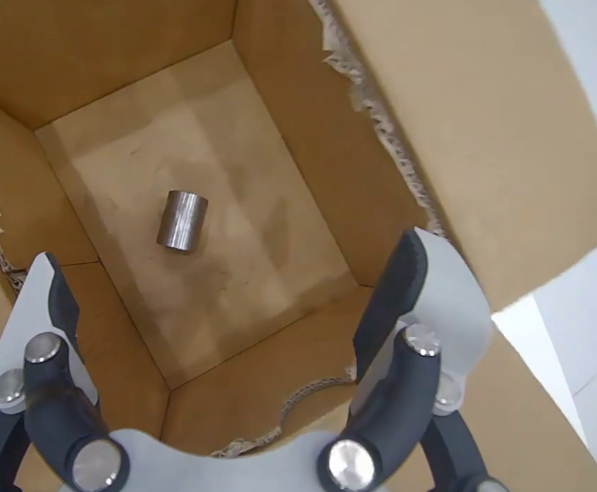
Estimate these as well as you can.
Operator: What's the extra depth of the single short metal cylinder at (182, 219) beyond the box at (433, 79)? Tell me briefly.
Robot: 80mm more distance.
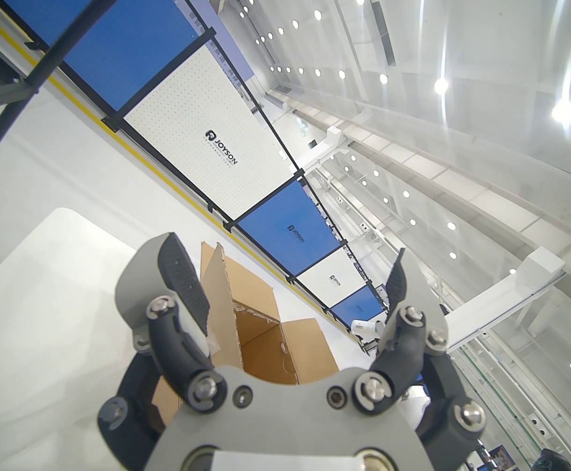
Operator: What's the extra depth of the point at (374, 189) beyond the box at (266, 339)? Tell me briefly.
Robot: 9355mm more distance.
